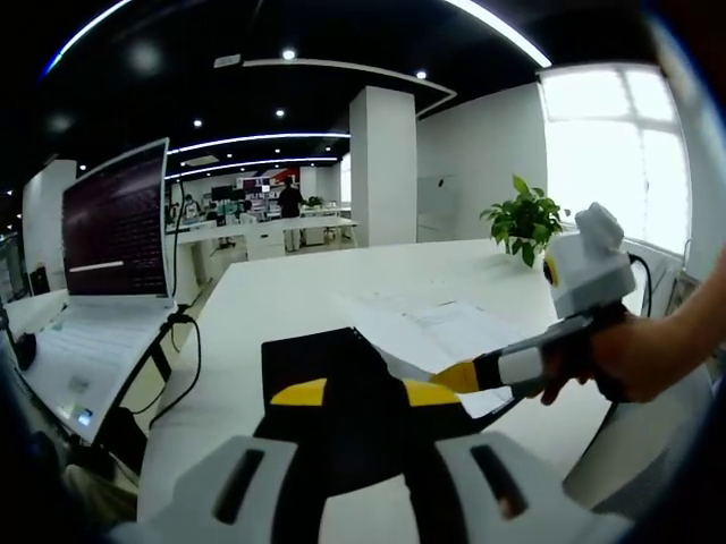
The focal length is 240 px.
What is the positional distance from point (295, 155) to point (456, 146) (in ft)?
15.50

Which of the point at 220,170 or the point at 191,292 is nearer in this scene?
the point at 191,292

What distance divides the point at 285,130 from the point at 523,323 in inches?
219.91

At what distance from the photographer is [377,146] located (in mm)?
2720

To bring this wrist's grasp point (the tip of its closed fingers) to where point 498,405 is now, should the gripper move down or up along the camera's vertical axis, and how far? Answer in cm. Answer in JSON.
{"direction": "down", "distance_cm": 11.8}

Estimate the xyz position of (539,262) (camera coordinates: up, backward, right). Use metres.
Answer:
(0.047, -0.942, 0.850)

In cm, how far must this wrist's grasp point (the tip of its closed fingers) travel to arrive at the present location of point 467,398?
23.4

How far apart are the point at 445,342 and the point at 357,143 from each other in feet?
10.37

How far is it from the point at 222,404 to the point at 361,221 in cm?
300.2

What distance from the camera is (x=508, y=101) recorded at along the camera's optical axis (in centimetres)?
201.8

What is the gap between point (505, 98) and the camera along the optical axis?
2.05 m

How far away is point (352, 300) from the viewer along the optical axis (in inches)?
24.17

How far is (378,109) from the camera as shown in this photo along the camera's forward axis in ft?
8.44

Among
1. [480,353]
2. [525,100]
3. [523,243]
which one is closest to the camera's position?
[480,353]

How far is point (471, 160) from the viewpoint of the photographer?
9.381 feet

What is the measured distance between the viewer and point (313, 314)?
540 mm

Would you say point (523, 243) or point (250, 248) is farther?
point (250, 248)

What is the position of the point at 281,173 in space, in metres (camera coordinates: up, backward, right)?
(2.699, -5.898, -2.303)

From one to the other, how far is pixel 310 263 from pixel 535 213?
38.02 inches

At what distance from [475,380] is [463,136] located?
372.3 cm

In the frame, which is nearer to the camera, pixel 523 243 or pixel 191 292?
pixel 523 243

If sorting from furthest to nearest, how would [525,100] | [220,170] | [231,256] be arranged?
1. [220,170]
2. [231,256]
3. [525,100]

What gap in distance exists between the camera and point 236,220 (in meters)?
5.07

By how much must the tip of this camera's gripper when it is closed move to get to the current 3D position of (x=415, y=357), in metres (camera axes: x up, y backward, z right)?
(-0.083, -0.256, 0.079)

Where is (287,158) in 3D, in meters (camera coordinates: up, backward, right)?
(3.176, -5.868, -2.174)

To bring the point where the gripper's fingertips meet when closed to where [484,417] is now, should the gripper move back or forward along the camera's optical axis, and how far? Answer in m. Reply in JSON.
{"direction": "forward", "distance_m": 0.123}

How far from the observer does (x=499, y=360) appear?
139 millimetres
